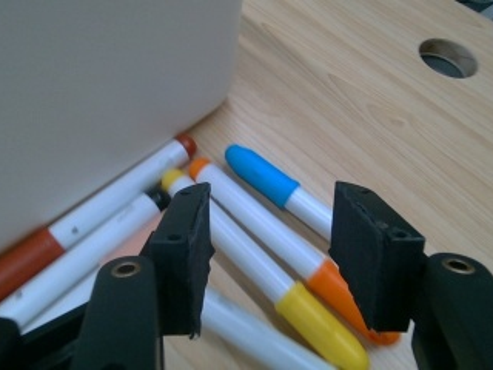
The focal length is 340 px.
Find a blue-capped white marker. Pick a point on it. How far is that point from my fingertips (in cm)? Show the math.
Where the fingertips would meet: at (270, 204), depth: about 11.2 cm
Blue-capped white marker: at (258, 171), depth: about 18.7 cm
Ahead = object depth - fingertip depth = 18.7 - 11.2 = 7.5 cm
Right of the fingertips: about -0.1 cm
Down from the fingertips: about -1.4 cm
Straight-line distance = sqrt(ahead^2 + right^2 + down^2) = sqrt(7.5^2 + (-0.1)^2 + (-1.4)^2) = 7.6 cm
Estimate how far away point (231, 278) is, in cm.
17.0
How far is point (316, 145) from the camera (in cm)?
21.8
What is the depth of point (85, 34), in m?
0.11
